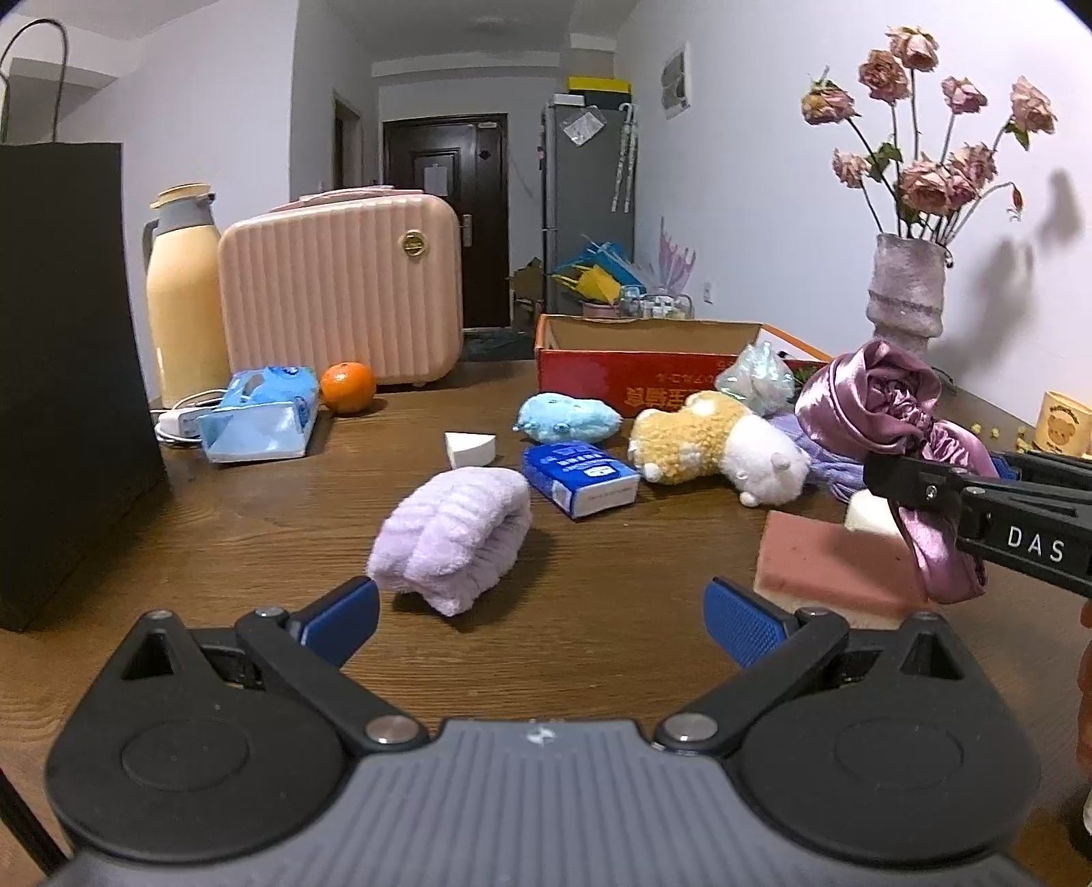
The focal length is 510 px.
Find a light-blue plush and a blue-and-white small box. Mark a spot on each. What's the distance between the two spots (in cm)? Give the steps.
Light-blue plush: pixel (566, 417), depth ≈ 43.0 cm
Blue-and-white small box: pixel (580, 477), depth ≈ 33.9 cm
Difference across the image ≈ 4.7 cm
Depth difference = 43.0 − 33.9 = 9.1 cm
Distance = √(difference across the image² + depth difference²) = √(4.7² + 9.1²) = 10.2 cm
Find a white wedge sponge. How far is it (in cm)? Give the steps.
Pixel: (470, 448)
Opposite edges: (445, 451), (495, 451)
Size in the image = 495 − 445 = 50 px
True size ≈ 4.2 cm
Depth = focal length × true size ÷ size in the image = 510 × 4.2 ÷ 50 = 42.8 cm
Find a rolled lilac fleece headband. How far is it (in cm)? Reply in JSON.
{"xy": [454, 539], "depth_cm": 23.7}
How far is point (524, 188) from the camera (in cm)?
435.5
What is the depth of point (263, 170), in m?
2.148
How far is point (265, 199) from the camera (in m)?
2.221
